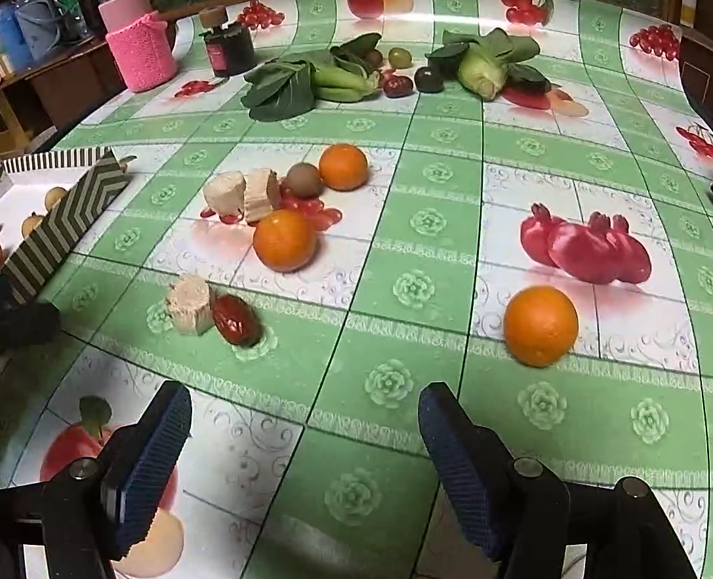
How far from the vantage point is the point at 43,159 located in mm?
293

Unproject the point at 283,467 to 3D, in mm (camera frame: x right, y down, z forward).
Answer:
(-27, 70, 146)

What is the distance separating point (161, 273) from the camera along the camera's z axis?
22.0 cm

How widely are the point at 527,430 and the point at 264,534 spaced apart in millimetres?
111

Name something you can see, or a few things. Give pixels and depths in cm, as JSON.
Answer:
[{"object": "red date", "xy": [237, 320], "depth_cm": 17.7}, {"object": "kiwi", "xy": [304, 179], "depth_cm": 23.6}, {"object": "dark jar", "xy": [230, 48], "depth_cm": 39.6}, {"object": "pink-sleeved jar", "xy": [142, 41], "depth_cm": 39.2}]

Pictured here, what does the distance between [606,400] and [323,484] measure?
0.418 feet

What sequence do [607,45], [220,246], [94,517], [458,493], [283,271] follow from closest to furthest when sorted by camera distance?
[94,517] → [458,493] → [283,271] → [220,246] → [607,45]

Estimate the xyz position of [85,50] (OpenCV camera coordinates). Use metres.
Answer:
(-0.955, -0.883, 1.031)

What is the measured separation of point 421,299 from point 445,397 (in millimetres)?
94

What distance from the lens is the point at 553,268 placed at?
0.200 metres

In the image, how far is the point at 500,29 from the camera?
335 mm

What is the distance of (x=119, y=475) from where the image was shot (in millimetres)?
64

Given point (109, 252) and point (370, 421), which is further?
point (109, 252)

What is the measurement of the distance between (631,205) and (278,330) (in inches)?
9.63

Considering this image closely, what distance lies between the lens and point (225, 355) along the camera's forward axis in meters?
0.182

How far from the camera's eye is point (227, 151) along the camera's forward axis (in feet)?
0.988

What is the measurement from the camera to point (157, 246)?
0.771ft
